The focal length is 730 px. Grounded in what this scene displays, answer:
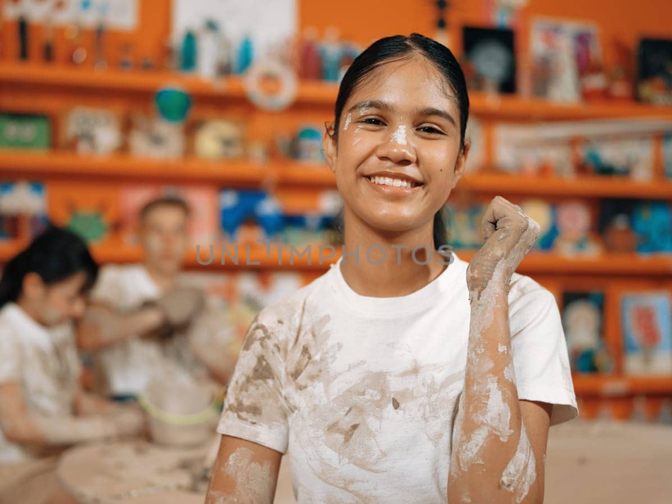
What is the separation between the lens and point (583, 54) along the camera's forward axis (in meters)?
3.81

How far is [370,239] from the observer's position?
978 millimetres

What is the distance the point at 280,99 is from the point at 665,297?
86.8 inches

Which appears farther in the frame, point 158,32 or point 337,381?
point 158,32

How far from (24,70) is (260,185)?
43.8 inches

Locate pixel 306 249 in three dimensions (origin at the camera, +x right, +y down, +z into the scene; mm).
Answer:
(-115, -10, 2848)

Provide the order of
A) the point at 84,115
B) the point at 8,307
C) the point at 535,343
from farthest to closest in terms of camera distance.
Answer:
the point at 84,115 → the point at 8,307 → the point at 535,343

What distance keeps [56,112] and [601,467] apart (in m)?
2.71

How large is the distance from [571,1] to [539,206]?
43.9 inches

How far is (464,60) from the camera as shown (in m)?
3.58

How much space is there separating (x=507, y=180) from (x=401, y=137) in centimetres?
266

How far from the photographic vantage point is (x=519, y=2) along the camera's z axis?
3773 mm

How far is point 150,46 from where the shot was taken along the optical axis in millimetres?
3384

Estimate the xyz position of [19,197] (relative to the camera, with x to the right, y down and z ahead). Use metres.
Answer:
(-1.38, -0.24, 3.16)

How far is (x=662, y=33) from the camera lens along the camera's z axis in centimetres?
399

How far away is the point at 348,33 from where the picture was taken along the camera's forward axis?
11.7 ft

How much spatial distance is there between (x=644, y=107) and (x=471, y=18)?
98 cm

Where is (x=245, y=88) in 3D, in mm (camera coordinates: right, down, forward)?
(-402, -727, 3234)

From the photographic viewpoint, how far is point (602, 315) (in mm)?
3737

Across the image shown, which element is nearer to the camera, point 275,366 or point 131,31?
point 275,366

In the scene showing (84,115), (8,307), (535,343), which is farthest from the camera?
(84,115)

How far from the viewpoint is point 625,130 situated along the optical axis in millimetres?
3698

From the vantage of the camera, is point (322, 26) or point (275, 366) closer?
point (275, 366)
